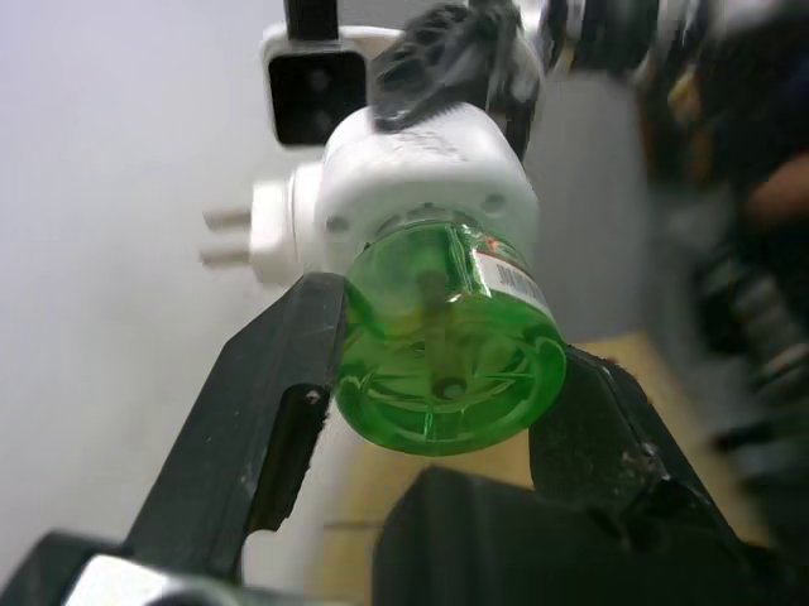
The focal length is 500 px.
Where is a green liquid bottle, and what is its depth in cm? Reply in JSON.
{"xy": [453, 356], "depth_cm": 9.0}
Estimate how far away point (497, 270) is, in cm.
9.1
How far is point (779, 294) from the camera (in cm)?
87.3
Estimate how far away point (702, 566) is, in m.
0.061
